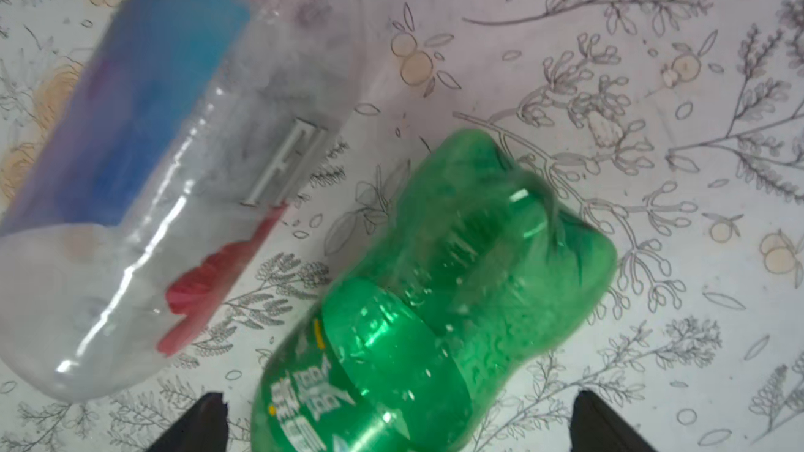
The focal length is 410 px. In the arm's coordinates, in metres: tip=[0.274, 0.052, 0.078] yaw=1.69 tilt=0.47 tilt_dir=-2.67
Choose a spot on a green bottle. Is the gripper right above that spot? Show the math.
Green bottle: pixel (424, 334)
Where the gripper would land: (405, 408)
Offset right in the image ≈ 0.004 m
Offset up in the image ≈ 0.016 m
Image right, in the arm's axes = (cos(yaw), sin(yaw)) = (cos(1.69), sin(1.69)) = (-0.119, 0.993)
Image up, in the arm's axes = (-sin(yaw), cos(yaw)) = (-0.993, -0.119)
Move = offset right * image right + offset up * image up = 0.004 * (-0.119, 0.993) + 0.016 * (-0.993, -0.119) = (-0.016, 0.002) m
New position = tip + move = (0.274, 0.052) + (-0.016, 0.002) = (0.258, 0.054) m
Distance to move = sqrt((-0.016)^2 + 0.002^2) = 0.016 m
Lined up (within 0.02 m)? 0.016 < 0.02, so yes
